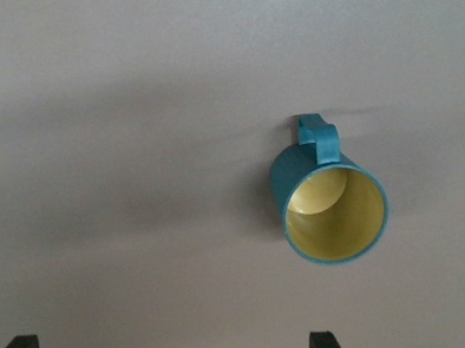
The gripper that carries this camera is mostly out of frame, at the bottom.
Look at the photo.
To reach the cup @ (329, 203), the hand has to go right.
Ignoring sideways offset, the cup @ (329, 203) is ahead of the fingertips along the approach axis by 0.273 m.
